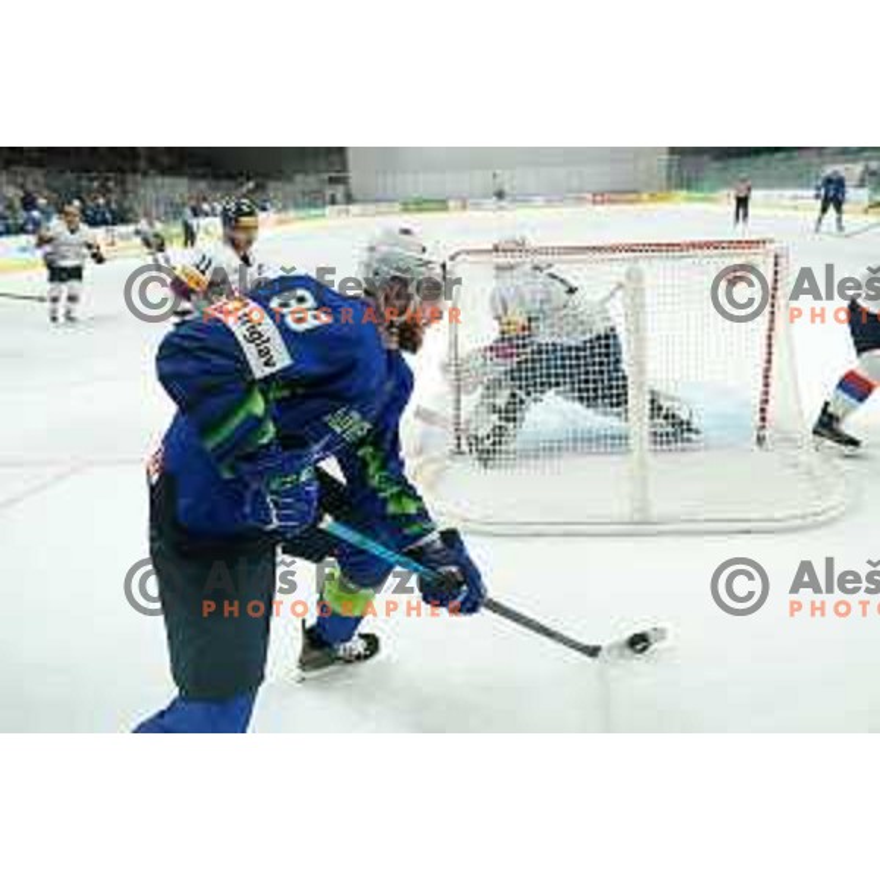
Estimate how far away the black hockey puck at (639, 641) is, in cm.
176.4
